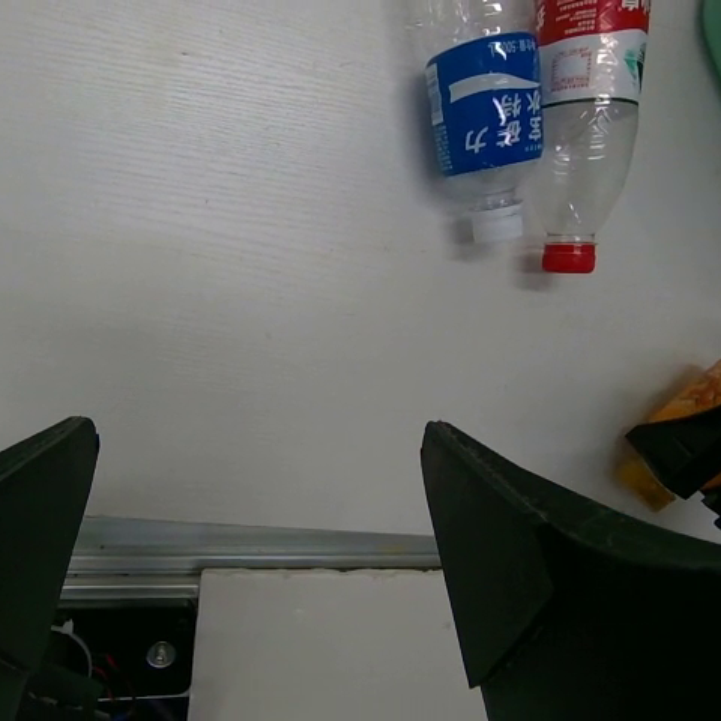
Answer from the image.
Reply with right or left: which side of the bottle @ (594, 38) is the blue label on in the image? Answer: Left
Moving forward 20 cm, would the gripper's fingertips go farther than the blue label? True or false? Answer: False
